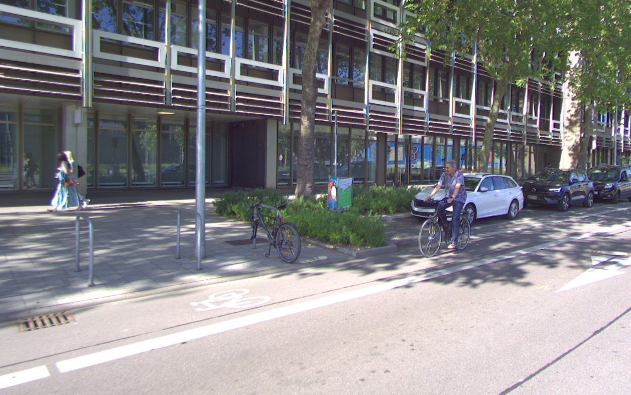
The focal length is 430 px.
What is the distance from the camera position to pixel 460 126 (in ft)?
93.4

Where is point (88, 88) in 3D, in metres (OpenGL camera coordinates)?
(-6.94, 3.21, -13.42)

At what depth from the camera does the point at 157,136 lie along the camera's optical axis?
63.2 feet

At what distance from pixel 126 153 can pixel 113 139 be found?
12.3ft

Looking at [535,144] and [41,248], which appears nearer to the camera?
[41,248]

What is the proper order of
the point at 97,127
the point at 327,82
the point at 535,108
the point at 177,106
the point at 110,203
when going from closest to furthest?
the point at 110,203, the point at 177,106, the point at 97,127, the point at 327,82, the point at 535,108

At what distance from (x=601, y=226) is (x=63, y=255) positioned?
13054 mm

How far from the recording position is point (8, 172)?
2013cm

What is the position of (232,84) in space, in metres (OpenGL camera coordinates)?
(-3.18, 4.20, -16.63)

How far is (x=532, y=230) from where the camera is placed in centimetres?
1120

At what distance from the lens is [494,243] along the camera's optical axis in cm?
937

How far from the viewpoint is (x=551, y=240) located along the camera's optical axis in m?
9.55

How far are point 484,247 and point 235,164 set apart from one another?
14.5 m

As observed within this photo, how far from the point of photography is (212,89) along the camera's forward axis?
1710cm

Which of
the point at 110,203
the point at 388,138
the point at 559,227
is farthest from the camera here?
the point at 388,138

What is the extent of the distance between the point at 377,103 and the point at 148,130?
1091 centimetres

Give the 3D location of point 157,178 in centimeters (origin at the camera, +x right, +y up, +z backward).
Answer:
(-693, 84, -1939)

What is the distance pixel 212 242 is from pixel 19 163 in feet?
37.9

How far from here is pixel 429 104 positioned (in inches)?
962

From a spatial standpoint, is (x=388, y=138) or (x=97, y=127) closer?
(x=97, y=127)

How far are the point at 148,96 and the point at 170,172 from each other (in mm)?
9506

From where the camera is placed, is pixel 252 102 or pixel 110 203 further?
pixel 252 102

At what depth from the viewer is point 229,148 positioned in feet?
69.9
